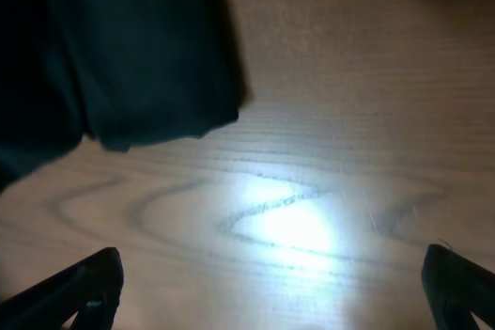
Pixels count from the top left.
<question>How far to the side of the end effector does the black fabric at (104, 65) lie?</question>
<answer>It comes to 12.5 centimetres left.</answer>
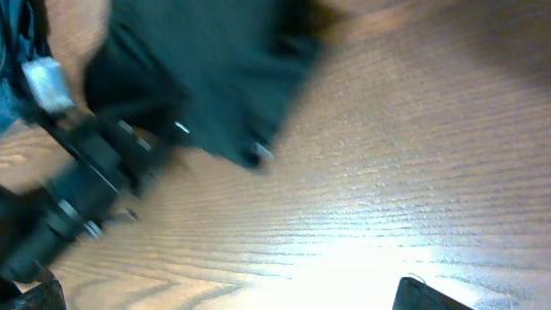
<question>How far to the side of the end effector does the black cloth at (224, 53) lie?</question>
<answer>It comes to 0.4 centimetres left.</answer>
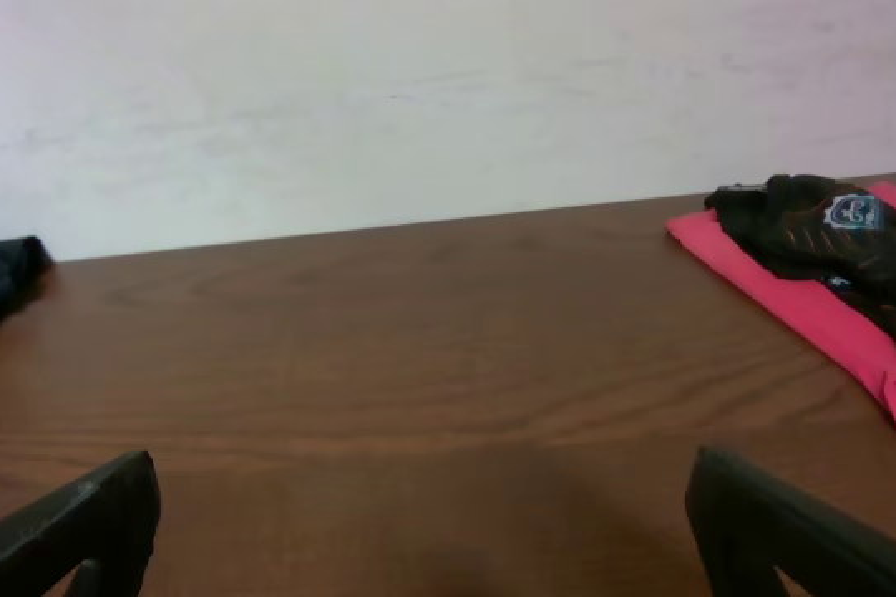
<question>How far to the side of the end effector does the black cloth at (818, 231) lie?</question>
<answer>It comes to 29.6 centimetres right.</answer>
